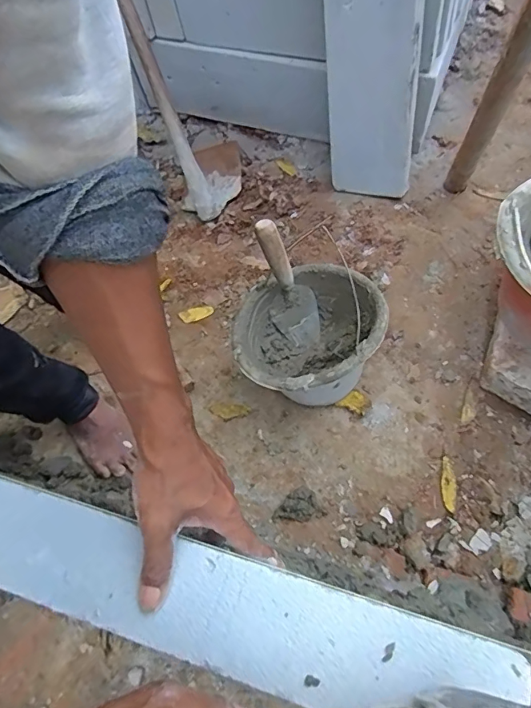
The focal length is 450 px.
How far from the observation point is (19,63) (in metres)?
0.218

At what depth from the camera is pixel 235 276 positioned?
1.051 metres

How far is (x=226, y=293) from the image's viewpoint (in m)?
1.024

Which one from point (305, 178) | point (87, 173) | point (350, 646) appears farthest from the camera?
point (305, 178)

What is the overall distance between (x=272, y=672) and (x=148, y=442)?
184 mm

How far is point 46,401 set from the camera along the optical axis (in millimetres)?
744

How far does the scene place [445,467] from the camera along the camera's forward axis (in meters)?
0.764

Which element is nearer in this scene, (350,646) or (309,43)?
(350,646)

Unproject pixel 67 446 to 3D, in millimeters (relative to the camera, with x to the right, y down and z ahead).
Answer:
(-349, 163, 856)

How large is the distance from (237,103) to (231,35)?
0.176 metres

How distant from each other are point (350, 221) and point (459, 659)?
0.867m

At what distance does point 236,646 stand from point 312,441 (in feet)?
1.563

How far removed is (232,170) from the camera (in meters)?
1.237

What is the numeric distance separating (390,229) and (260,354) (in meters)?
0.421

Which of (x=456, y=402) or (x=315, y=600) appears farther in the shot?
(x=456, y=402)

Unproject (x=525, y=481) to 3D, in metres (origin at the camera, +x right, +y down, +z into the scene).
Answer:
(0.455, 0.221, 0.759)

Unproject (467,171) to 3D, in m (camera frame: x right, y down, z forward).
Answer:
(0.410, -0.368, 0.857)

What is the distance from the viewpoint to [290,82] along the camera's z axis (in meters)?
1.111

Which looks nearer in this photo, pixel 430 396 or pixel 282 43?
pixel 430 396

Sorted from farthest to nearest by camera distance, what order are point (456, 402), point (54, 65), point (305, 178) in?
point (305, 178) → point (456, 402) → point (54, 65)

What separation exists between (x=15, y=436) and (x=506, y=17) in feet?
6.496

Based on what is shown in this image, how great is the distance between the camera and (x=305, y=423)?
0.829 metres

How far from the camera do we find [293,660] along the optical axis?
1.095 feet
